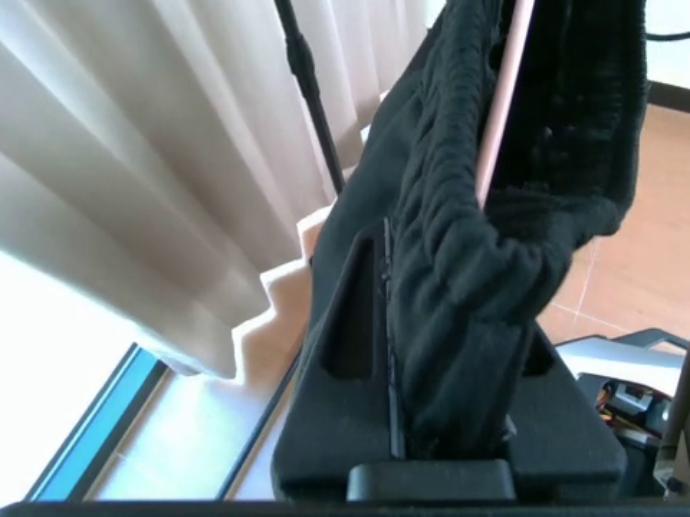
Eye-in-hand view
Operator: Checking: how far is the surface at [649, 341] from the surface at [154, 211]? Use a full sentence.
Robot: The surface at [649, 341] and the surface at [154, 211] are 974 mm apart.
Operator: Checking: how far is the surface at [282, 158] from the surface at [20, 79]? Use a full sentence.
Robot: The surface at [282, 158] and the surface at [20, 79] are 522 mm apart.
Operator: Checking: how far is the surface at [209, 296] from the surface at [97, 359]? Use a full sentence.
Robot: The surface at [209, 296] and the surface at [97, 359] are 322 mm apart.
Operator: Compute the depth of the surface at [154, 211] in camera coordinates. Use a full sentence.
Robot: Judging by eye, the surface at [154, 211] is 812 mm from the camera.
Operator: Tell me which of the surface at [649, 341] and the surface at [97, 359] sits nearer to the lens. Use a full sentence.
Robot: Weighing the surface at [649, 341] against the surface at [97, 359] for camera distance, the nearer is the surface at [649, 341].
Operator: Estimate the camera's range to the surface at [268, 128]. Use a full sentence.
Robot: Measured from the camera, the surface at [268, 128] is 946 mm away.
